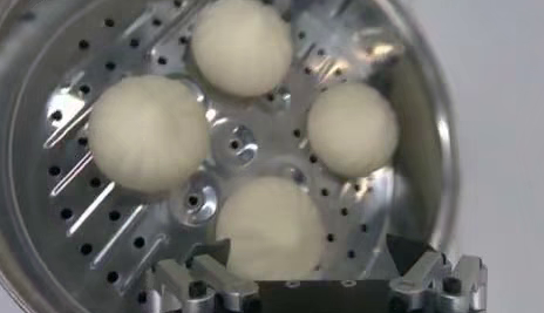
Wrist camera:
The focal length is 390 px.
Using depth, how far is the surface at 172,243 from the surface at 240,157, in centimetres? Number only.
7.8
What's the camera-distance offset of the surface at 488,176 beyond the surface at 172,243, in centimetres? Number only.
15.9
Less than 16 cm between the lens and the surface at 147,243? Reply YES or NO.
NO.
